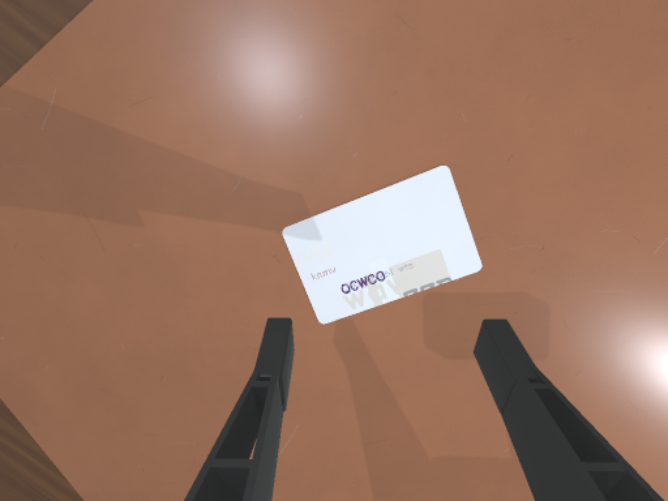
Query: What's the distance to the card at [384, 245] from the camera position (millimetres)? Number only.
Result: 165
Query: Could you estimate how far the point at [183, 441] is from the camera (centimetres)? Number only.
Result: 19.7
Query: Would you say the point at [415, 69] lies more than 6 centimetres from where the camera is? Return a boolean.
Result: True
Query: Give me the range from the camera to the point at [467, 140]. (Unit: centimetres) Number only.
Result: 15.4
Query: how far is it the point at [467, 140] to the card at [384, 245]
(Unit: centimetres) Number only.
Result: 6.2
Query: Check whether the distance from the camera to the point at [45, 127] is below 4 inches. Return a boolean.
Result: False
